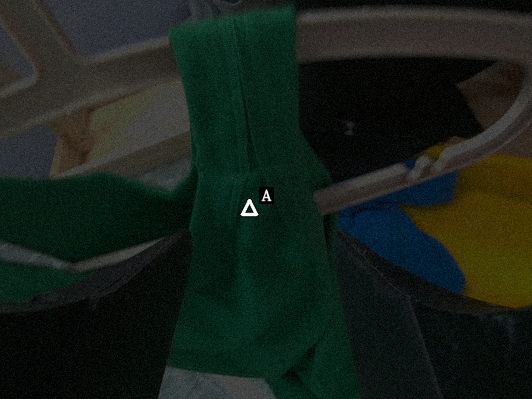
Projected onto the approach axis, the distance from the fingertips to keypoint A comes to 1.6 cm.
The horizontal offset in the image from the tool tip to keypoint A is 0.6 cm to the left.
